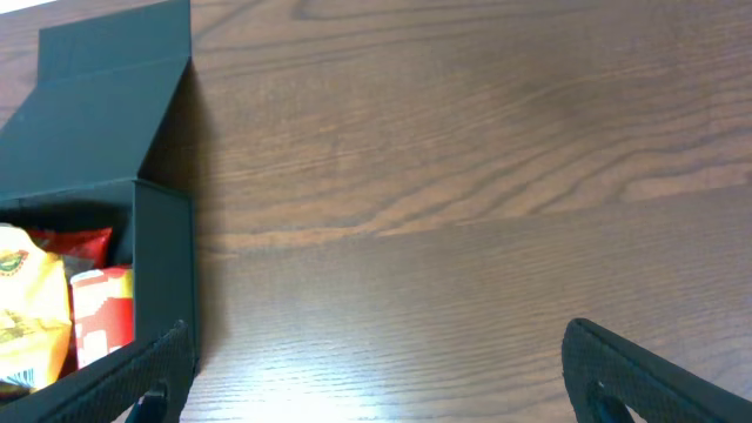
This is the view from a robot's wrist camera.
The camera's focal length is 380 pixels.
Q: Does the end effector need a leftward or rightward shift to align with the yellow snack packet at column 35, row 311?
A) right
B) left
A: B
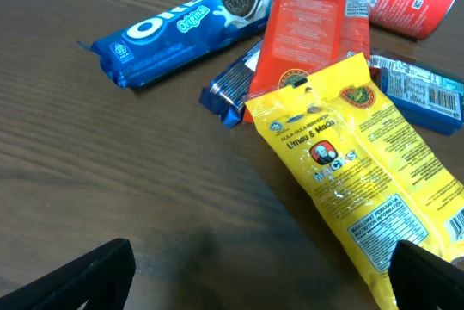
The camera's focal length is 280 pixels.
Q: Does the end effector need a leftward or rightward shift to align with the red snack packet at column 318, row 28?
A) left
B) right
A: B
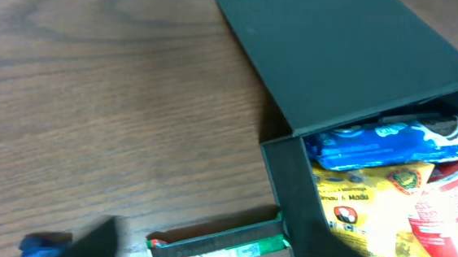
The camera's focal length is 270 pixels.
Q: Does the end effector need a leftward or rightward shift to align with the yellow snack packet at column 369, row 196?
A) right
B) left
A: A
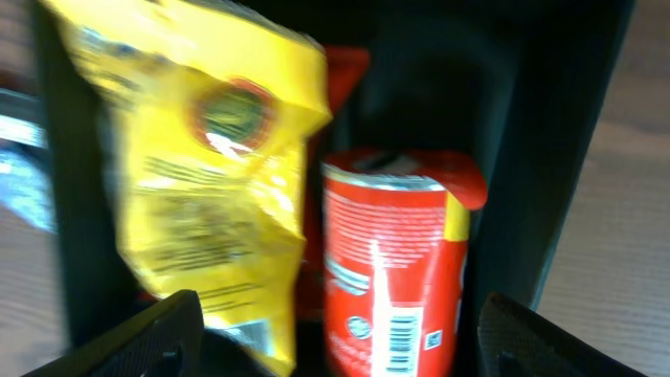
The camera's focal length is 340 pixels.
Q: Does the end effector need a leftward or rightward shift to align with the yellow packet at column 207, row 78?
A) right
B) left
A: B
